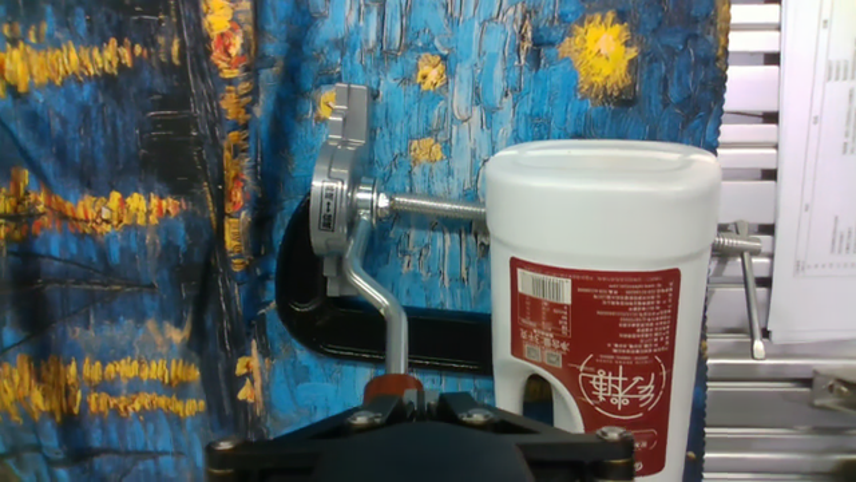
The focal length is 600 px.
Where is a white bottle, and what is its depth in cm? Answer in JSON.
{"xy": [605, 205], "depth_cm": 30.9}
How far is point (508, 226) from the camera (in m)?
0.341
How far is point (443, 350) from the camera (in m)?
0.459
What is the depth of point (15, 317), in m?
0.470
